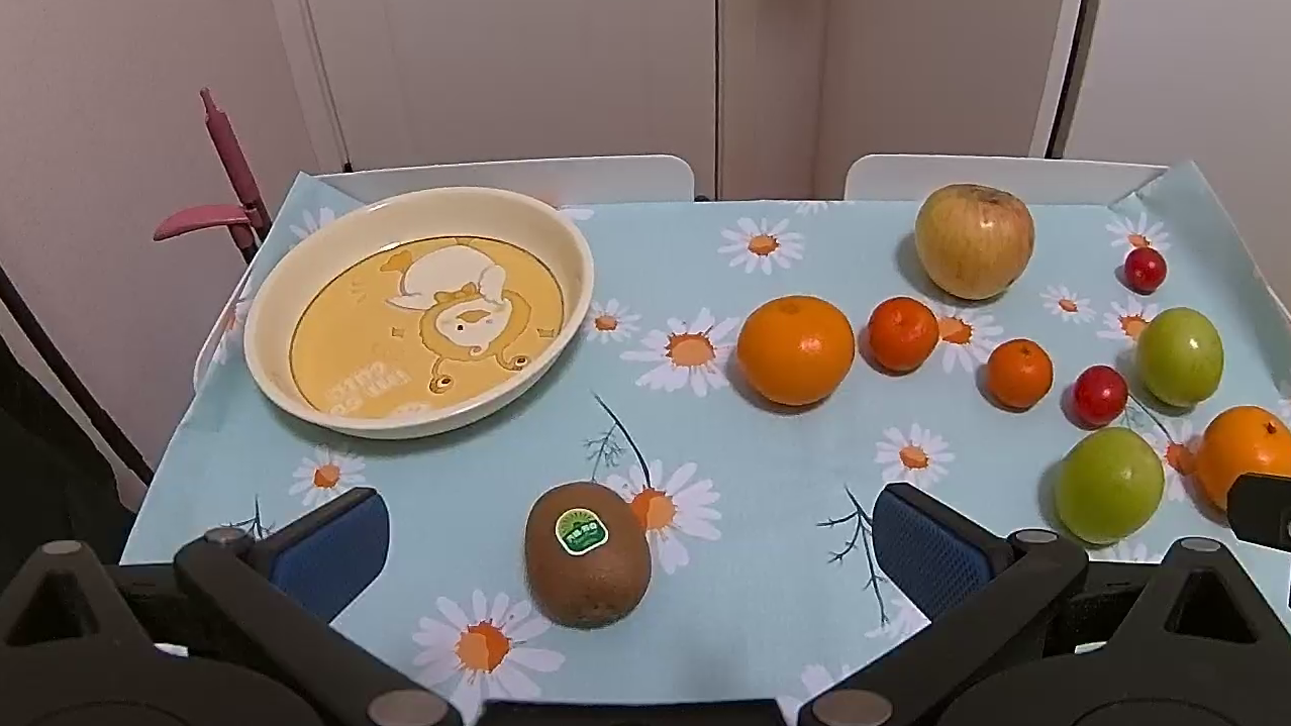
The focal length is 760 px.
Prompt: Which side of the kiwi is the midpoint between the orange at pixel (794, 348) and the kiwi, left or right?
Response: right

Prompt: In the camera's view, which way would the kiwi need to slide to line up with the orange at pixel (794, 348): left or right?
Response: right

